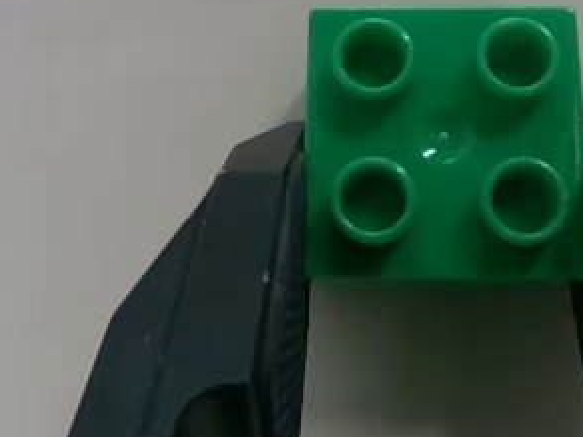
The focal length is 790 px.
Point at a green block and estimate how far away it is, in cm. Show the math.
Pixel: (444, 144)
Edge pixels: (448, 8), (448, 280)
Apparent size = 280 - 8 = 272 px
Physical size ~ 3.1 cm
Distance = focal length * physical size / apparent size = 790 * 3.1 / 272 = 9.0 cm
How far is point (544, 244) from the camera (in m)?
0.085
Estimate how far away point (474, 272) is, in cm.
8.6
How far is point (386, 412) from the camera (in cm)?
9.1
